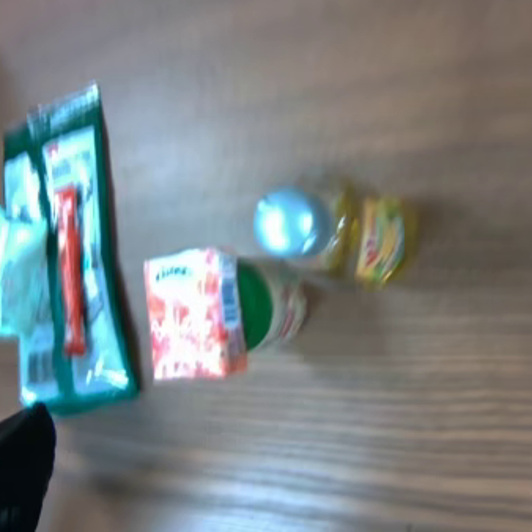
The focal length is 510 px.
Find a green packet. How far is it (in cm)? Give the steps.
Pixel: (54, 147)
Edges: (42, 106), (81, 410)
Size in the image = sqrt((81 - 42)^2 + (410 - 106)^2) = 306 px
Real size: about 30.0 cm
Distance = focal length * real size / size in the image = 510 * 30.0 / 306 = 50.0 cm
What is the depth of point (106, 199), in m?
0.465
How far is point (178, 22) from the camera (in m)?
0.446
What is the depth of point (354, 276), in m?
0.268
